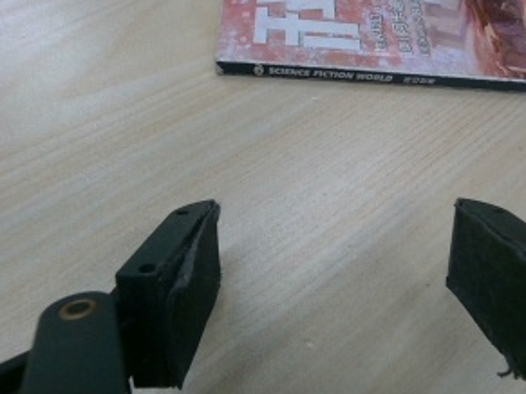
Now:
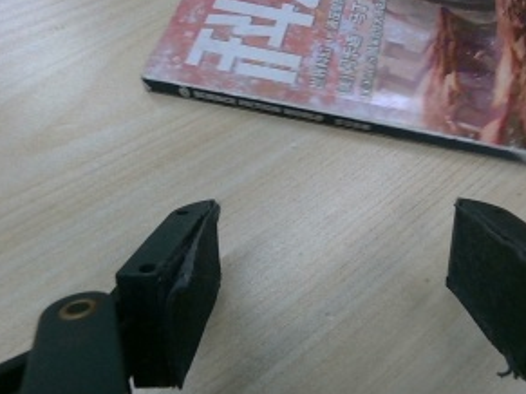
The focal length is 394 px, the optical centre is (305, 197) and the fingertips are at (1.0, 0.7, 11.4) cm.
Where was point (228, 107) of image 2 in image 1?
[299, 79]
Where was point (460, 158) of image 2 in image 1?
[498, 102]
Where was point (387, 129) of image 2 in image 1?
[451, 80]
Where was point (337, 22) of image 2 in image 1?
out of view
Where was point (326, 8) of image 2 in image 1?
out of view
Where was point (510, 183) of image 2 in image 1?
[522, 130]
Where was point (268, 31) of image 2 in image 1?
[318, 4]
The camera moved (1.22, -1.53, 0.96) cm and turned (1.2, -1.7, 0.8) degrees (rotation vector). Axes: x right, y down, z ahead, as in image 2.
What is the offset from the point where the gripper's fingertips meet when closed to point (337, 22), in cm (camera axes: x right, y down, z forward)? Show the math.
Match in image 1: out of view, so can't triangulate
Estimated depth ≈ 16.0 cm
Right of the camera = (x − centre x) × depth / focal length = (337 − 305) × 16.0 / 394 = 1.3 cm
Down from the camera = (y − centre y) × depth / focal length = (22 − 197) × 16.0 / 394 = -7.1 cm
From the fingertips = (right, down, depth) − fingertips = (1.3, -7.1, 16.0) − (1.0, 0.7, 11.4) = (0.3, -7.8, 4.6) cm
Between the fingers? no
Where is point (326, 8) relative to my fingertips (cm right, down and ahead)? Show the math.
Match in image 1: out of view, so can't triangulate
Estimated depth ≈ 16.4 cm
Right of the camera = (x − centre x) × depth / focal length = (326 − 305) × 16.4 / 394 = 0.9 cm
Down from the camera = (y − centre y) × depth / focal length = (8 − 197) × 16.4 / 394 = -7.9 cm
From the fingertips = (right, down, depth) − fingertips = (0.9, -7.9, 16.4) − (1.0, 0.7, 11.4) = (-0.1, -8.6, 5.0) cm
Between the fingers? no
